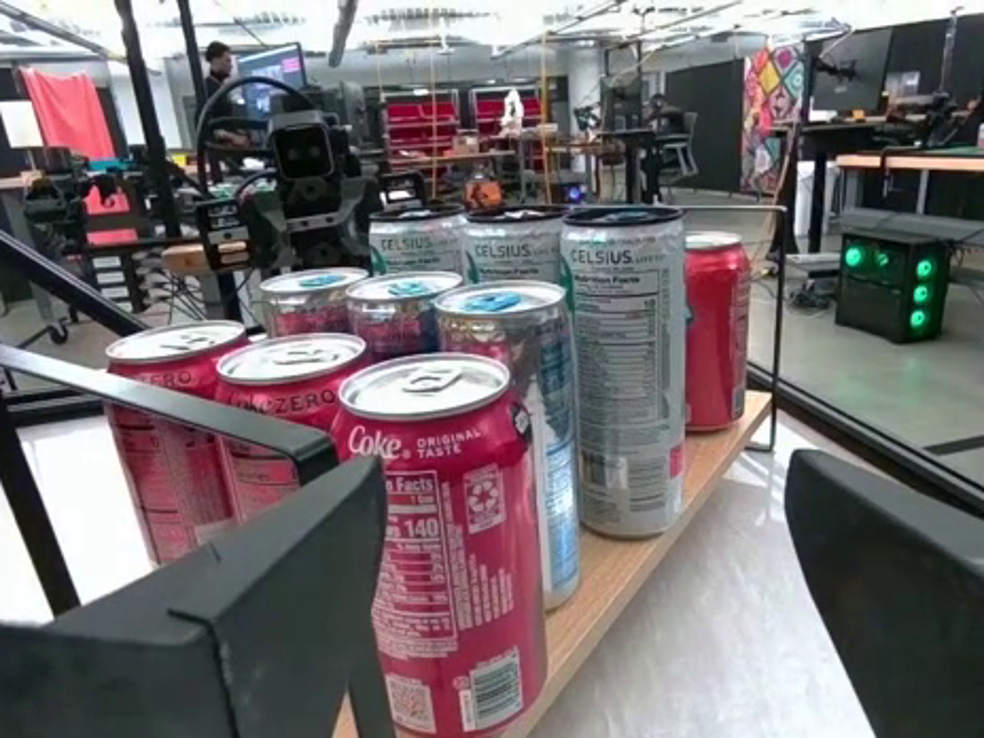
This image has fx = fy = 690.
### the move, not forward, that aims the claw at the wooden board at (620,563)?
right by 3.6 cm and down by 14.2 cm

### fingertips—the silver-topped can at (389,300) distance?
19.1 cm

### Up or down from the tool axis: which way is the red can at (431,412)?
down

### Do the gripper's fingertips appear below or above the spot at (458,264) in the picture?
below

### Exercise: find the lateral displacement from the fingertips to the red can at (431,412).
left by 3.7 cm

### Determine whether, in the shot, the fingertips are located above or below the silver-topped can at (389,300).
below

